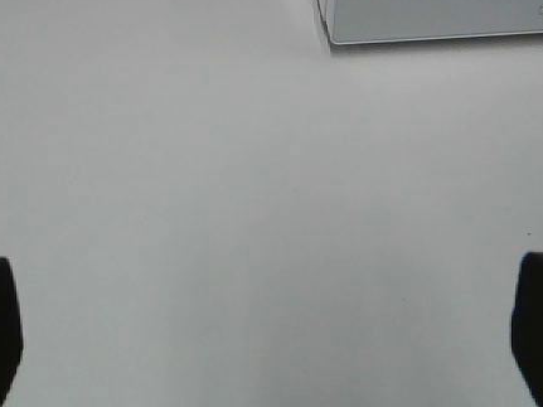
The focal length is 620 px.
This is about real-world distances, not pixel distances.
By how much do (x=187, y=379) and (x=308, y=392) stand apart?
69 mm

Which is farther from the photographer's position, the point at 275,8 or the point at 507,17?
the point at 275,8

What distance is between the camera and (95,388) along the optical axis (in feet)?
1.198

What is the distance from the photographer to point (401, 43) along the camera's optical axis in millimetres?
528

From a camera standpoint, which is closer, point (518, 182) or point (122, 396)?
point (122, 396)

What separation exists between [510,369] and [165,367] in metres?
0.197

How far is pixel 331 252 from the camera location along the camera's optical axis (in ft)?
1.356

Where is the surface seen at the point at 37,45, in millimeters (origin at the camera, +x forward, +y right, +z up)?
(537, -206, 138)

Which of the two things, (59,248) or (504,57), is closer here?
(59,248)

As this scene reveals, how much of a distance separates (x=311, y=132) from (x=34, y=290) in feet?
0.729

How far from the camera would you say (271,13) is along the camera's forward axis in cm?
55.7

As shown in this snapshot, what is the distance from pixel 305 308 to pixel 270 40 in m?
0.253

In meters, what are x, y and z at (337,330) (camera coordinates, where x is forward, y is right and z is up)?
(0.382, 0.039, -0.075)

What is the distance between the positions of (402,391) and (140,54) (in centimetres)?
34.1

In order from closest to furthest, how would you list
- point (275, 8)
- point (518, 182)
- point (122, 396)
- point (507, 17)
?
point (122, 396), point (518, 182), point (507, 17), point (275, 8)

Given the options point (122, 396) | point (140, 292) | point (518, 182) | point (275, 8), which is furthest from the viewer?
point (275, 8)

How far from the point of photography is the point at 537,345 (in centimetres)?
11.7

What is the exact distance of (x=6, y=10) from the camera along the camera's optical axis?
0.567 metres

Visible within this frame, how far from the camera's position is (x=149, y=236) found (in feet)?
1.388

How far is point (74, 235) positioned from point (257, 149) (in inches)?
5.61

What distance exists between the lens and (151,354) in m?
0.376

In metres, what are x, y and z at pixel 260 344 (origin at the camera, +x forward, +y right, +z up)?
(0.378, -0.007, -0.082)

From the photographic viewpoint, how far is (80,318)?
39.0 cm
